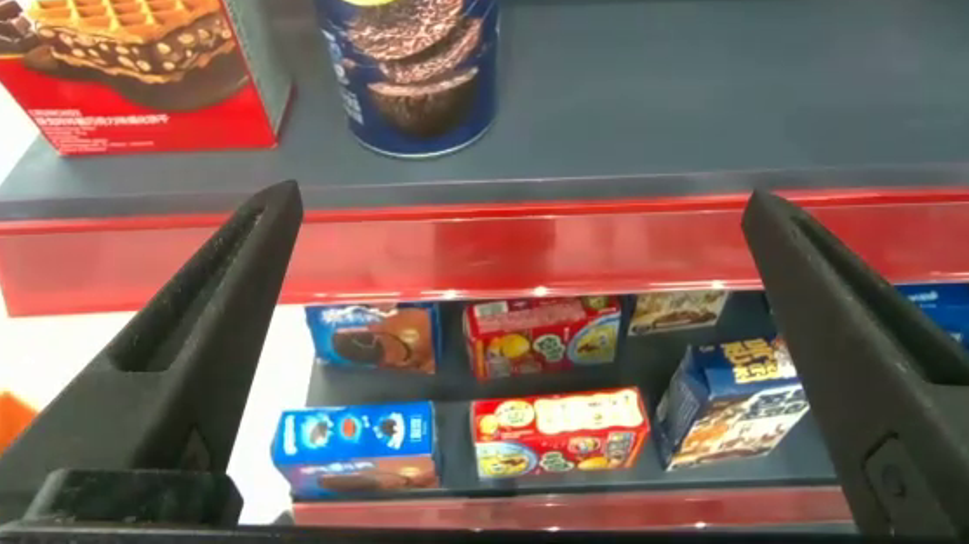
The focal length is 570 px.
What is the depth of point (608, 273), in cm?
22.6
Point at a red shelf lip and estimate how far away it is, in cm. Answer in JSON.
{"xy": [494, 240], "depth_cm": 22.0}
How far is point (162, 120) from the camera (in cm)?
23.1
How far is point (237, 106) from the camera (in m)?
0.23
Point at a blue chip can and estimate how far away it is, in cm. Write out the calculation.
Pixel: (416, 39)
Endpoints: (324, 38), (496, 38)
Size in pixels = 496 - 324 = 172 px
Physical size: about 6.3 cm
Distance from the camera = focal length * physical size / size in pixels = 570 * 6.3 / 172 = 20.9 cm
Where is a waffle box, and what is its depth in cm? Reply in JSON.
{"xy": [127, 23], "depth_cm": 19.7}
